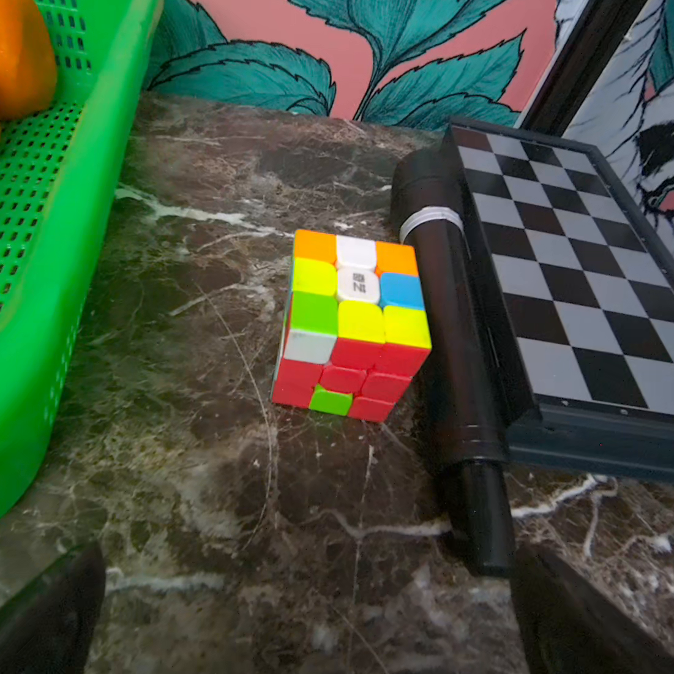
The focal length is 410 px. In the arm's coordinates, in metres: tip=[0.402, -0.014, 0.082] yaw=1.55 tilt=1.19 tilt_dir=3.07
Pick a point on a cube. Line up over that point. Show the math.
Cube: pixel (351, 325)
Spot straight below the gripper: (278, 618)
Offset right in the image ≈ 0.018 m
Offset up in the image ≈ 0.080 m
Image right, in the arm's axes = (cos(yaw), sin(yaw)) = (cos(1.55), sin(1.55)) = (0.021, 1.000)
Image up, in the arm's axes = (-sin(yaw), cos(yaw)) = (-1.000, 0.021)
Move = offset right × image right + offset up × image up = 0.018 × (0.021, 1.000) + 0.080 × (-1.000, 0.021) = (-0.080, 0.020) m
New position = tip + move = (0.402, -0.014) + (-0.080, 0.020) = (0.322, 0.006) m
Length of the move = √((-0.080)² + 0.020²) = 0.082 m
Already lined up (within 0.02 m)? 0.082 ≥ 0.02, so no
